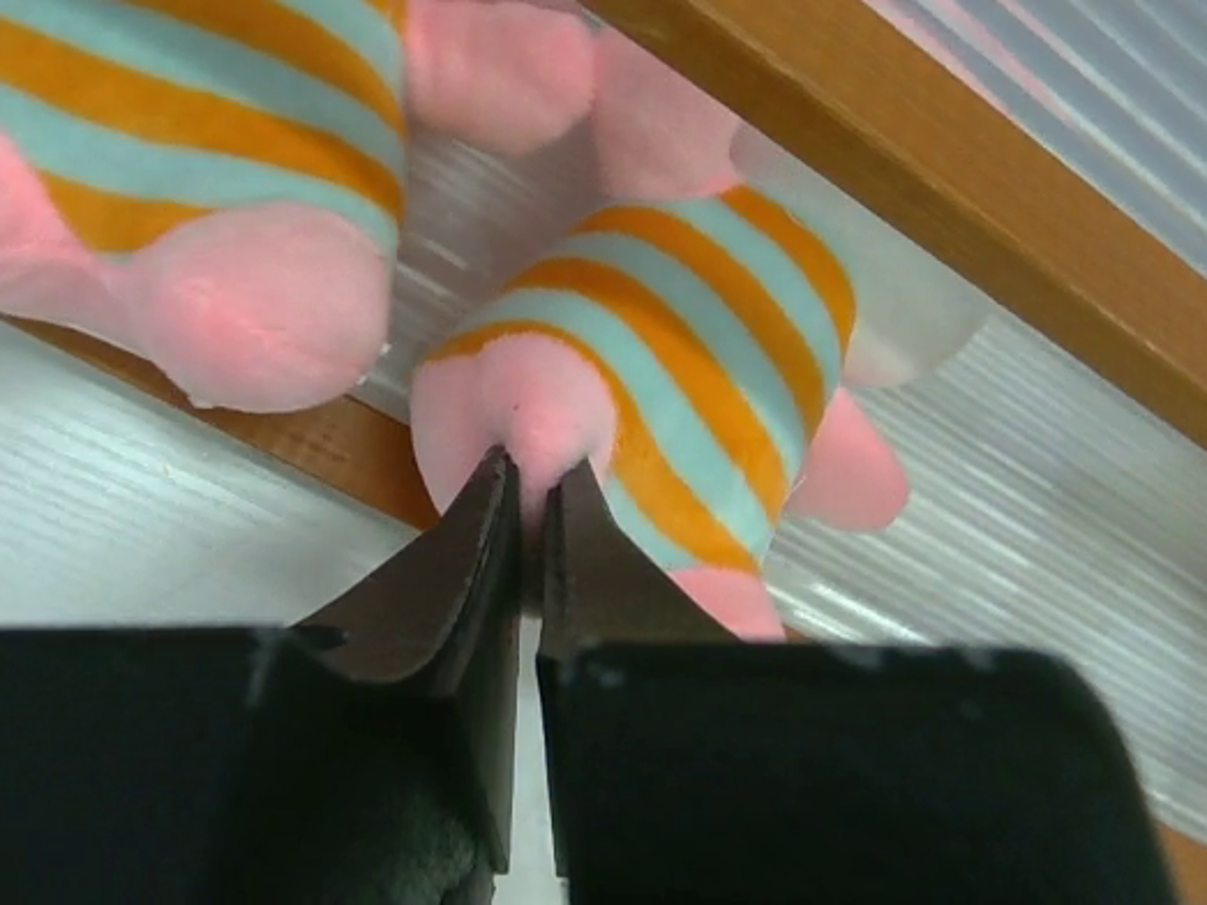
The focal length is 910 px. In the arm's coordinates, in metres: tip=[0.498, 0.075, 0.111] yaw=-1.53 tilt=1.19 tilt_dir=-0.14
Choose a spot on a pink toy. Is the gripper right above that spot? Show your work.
Pink toy: pixel (132, 141)
Where the gripper would land: (411, 514)
Error right in the image ≈ -0.068 m
Error up in the image ≈ 0.046 m
Image right, in the arm's axes = (cos(yaw), sin(yaw)) = (cos(-1.53), sin(-1.53)) = (0.041, -0.999)
Image up, in the arm's axes = (-sin(yaw), cos(yaw)) = (0.999, 0.041)
Move = error right * image right + error up * image up = -0.068 * (0.041, -0.999) + 0.046 * (0.999, 0.041) = (0.043, 0.070) m
Target = tip + move = (0.498, 0.075) + (0.043, 0.070) = (0.541, 0.145) m
Length of the move = sqrt(0.043^2 + 0.070^2) = 0.082 m
Lined up (within 0.02 m)? 0.082 >= 0.02, so no
